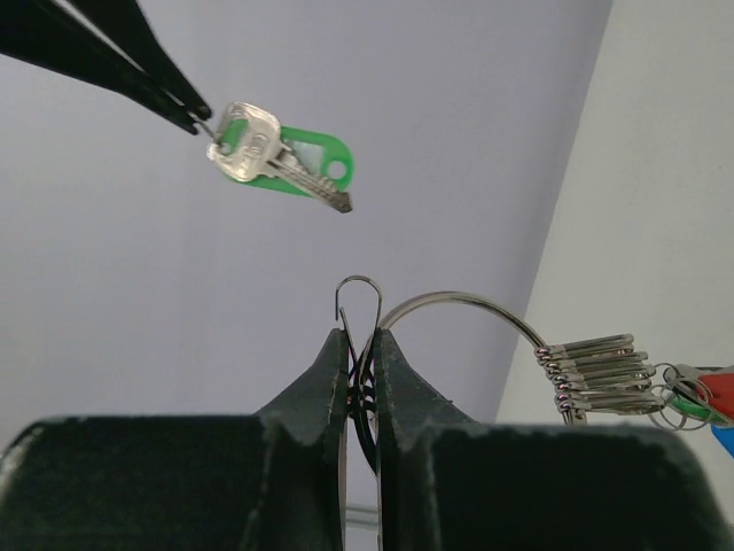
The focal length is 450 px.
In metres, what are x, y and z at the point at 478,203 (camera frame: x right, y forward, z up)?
(0.171, 0.691, 0.117)

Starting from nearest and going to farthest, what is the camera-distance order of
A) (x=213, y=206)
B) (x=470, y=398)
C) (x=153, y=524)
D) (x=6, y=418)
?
1. (x=153, y=524)
2. (x=213, y=206)
3. (x=470, y=398)
4. (x=6, y=418)

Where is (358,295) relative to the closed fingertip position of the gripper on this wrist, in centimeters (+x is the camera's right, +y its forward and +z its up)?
(-1.5, 59.2, -0.7)

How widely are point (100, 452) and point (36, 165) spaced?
863 mm

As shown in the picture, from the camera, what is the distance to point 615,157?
51.1 cm

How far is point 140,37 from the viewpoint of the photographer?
0.421 ft

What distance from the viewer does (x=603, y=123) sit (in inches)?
21.63

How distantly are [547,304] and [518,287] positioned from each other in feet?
0.308

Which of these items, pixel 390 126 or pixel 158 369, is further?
pixel 158 369

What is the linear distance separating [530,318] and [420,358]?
0.645ft

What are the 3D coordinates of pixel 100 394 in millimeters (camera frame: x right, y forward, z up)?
(-493, 822, -211)

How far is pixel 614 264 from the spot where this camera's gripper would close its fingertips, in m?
0.424

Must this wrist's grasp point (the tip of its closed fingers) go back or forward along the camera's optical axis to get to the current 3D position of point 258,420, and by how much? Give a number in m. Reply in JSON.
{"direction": "back", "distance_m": 0.115}

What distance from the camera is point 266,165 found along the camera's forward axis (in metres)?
0.156

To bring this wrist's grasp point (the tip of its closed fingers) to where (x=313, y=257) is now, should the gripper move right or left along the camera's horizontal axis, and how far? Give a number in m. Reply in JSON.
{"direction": "left", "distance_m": 0.087}

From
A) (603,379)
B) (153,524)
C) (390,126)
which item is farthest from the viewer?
(390,126)

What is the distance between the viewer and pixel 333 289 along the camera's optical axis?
2.436 ft

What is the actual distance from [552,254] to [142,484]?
0.679 m

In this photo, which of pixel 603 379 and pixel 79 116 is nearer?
pixel 603 379

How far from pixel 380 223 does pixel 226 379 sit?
1.285 feet

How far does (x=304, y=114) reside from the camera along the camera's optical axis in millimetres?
663

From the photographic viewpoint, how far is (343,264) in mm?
729

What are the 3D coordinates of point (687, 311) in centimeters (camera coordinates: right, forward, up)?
(25.9, 36.0, -2.6)

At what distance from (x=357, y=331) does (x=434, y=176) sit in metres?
0.281

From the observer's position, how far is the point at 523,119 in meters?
0.652

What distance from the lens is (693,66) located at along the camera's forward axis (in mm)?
403

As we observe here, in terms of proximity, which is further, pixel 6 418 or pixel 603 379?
pixel 6 418
